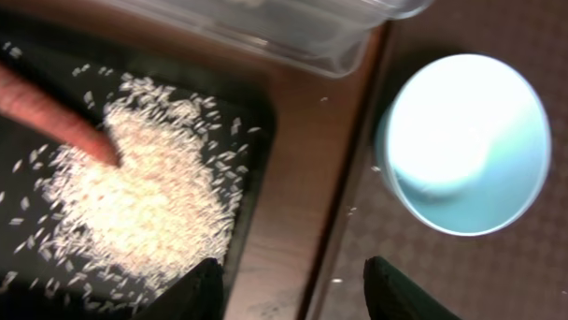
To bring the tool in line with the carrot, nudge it left.
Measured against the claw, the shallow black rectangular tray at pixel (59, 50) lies left.
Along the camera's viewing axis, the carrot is 18.3 cm out.
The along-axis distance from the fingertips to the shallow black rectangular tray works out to 14.7 cm.
